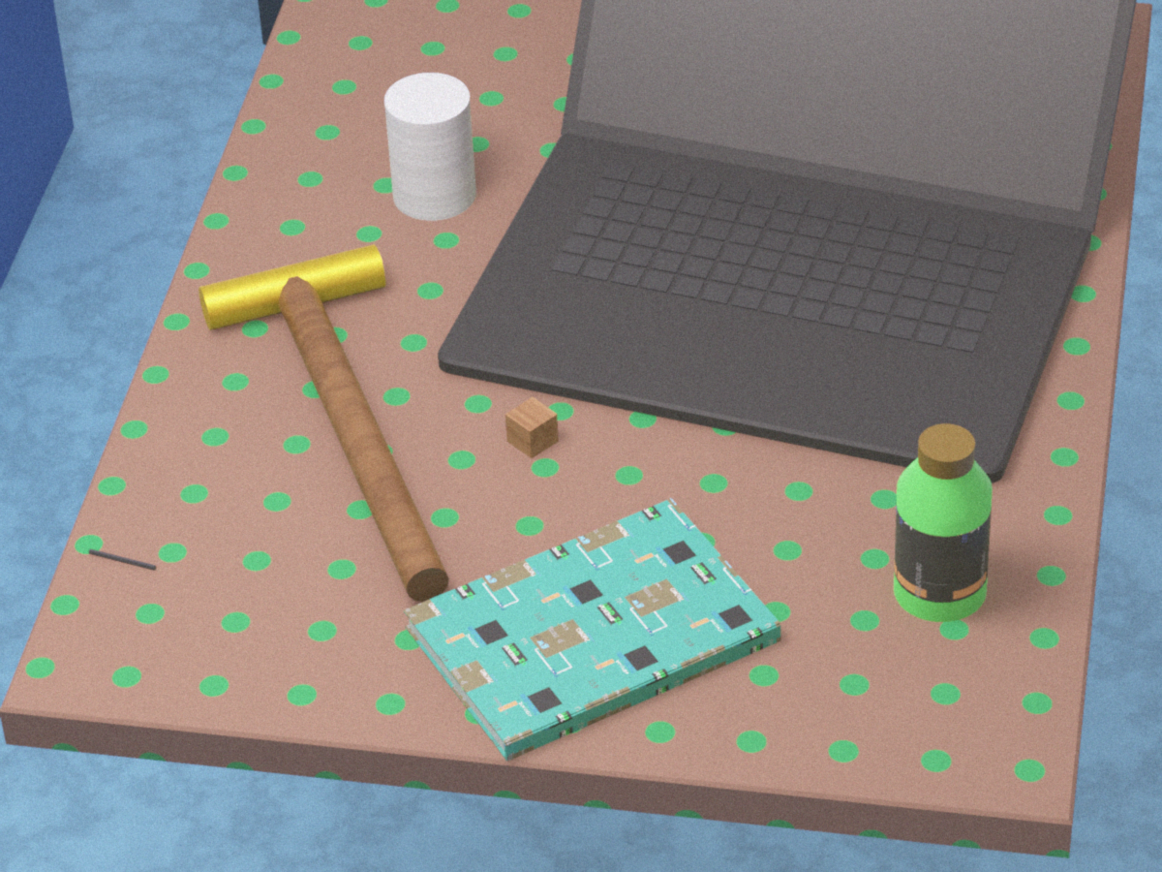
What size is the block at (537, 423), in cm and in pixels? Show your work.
Actual size: about 3.2 cm
Edges: (509, 442), (555, 413)
Size in the image = sqrt((555 - 509)^2 + (442 - 413)^2) = 54 px
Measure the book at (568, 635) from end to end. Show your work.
Actual size: about 17.2 cm
Edges: (451, 687), (729, 565)
Size in the image = sqrt((729 - 451)^2 + (687 - 565)^2) = 304 px
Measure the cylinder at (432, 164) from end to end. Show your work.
Actual size: about 9.1 cm
Edges: (424, 73), (437, 219)
Size in the image = sqrt((437 - 424)^2 + (219 - 73)^2) = 147 px
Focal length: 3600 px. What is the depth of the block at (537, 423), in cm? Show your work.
Depth = focal length * actual size / size in the image = 3600 * 3.2 / 54 = 213.3 cm
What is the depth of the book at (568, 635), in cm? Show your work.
Depth = focal length * actual size / size in the image = 3600 * 17.2 / 304 = 203.7 cm
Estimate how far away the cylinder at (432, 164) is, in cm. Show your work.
Depth = focal length * actual size / size in the image = 3600 * 9.1 / 147 = 222.9 cm
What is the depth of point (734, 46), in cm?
225.3
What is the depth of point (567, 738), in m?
1.919
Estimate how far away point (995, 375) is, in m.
2.105
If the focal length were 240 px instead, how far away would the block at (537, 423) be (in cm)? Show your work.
Depth = focal length * actual size / size in the image = 240 * 3.2 / 54 = 14.2 cm
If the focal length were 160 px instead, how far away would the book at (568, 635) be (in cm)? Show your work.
Depth = focal length * actual size / size in the image = 160 * 17.2 / 304 = 9.1 cm
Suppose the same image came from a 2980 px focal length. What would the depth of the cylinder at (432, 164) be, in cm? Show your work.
Depth = focal length * actual size / size in the image = 2980 * 9.1 / 147 = 184.5 cm
